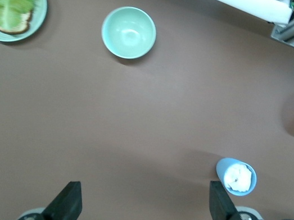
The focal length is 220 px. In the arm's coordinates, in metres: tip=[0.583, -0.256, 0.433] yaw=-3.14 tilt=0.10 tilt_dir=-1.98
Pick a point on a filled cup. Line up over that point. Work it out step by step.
Filled cup: at (236, 176)
Spot straight below the gripper: (150, 125)
Gap right in the picture ≈ 0.216 m
Gap up in the picture ≈ -0.124 m
Picture right, in the arm's axes = (cos(yaw), sin(yaw)) = (cos(-3.14), sin(-3.14)) = (-1.000, -0.002)
Picture up, in the arm's axes = (-sin(yaw), cos(yaw)) = (0.002, -1.000)
Move = gap right * picture right + gap up * picture up = 0.216 * (-1.000, -0.002) + (-0.124) * (0.002, -1.000) = (-0.216, 0.124) m
Target = tip + move = (0.583, -0.256) + (-0.216, 0.124) = (0.367, -0.132) m
Length of the move = sqrt((-0.216)^2 + 0.124^2) = 0.249 m
Lined up before the move (within 0.02 m)? 0.249 >= 0.02, so no
